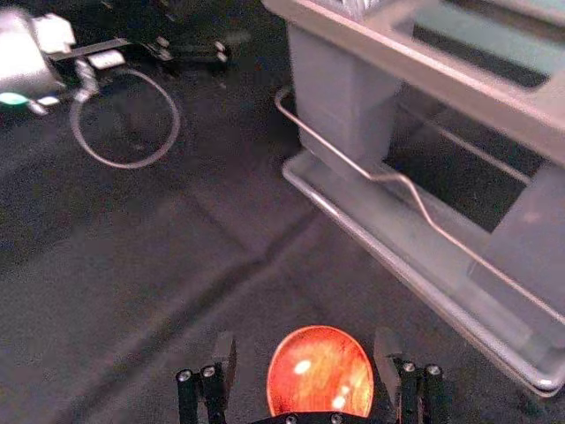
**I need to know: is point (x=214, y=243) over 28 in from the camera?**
No

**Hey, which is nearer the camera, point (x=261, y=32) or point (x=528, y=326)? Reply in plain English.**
Should be point (x=528, y=326).

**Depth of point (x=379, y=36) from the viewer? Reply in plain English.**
Approximately 5.6 in.

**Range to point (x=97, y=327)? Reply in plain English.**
Looks like 10.3 in.

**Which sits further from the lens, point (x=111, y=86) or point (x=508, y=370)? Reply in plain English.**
Point (x=111, y=86), I'd say.

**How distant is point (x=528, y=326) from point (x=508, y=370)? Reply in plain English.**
Somewhere around 1.2 in.

